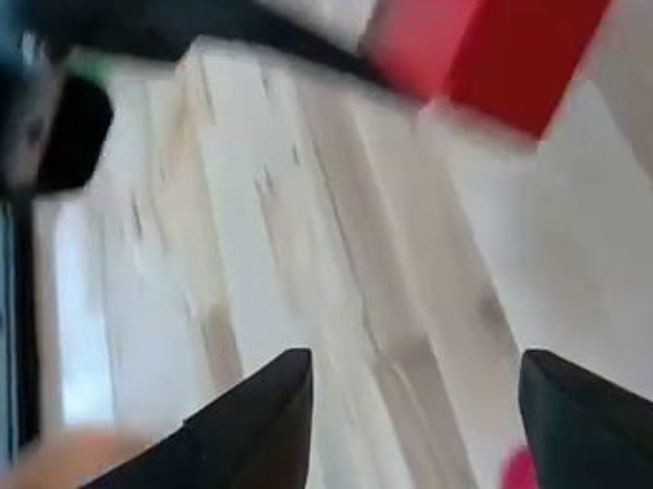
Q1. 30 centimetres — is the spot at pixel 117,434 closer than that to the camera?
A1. Nope

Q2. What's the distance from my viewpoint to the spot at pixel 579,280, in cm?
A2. 28 centimetres

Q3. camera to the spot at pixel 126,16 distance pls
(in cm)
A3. 13 centimetres

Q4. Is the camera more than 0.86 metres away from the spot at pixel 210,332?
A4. Nope

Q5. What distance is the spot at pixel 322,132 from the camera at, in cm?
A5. 41 centimetres

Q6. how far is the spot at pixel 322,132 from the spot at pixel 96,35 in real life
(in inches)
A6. 11 inches

